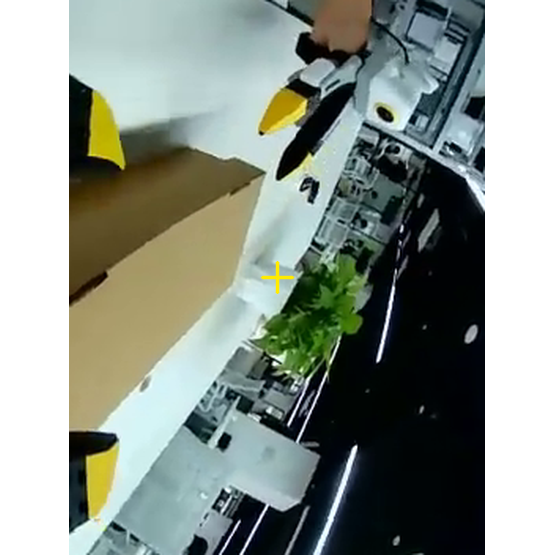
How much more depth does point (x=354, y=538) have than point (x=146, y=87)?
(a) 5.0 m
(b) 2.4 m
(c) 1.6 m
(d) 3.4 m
b
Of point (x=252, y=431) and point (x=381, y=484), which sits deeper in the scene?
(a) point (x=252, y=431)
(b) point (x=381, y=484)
a
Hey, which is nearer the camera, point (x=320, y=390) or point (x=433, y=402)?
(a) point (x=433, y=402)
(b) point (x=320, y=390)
a
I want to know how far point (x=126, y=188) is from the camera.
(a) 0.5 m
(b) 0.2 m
b
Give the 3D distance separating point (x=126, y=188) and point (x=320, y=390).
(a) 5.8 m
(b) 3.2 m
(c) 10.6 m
a
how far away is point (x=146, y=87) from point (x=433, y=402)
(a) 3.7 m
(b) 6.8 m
a
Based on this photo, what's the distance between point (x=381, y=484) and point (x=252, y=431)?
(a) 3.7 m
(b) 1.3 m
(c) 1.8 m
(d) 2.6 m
d
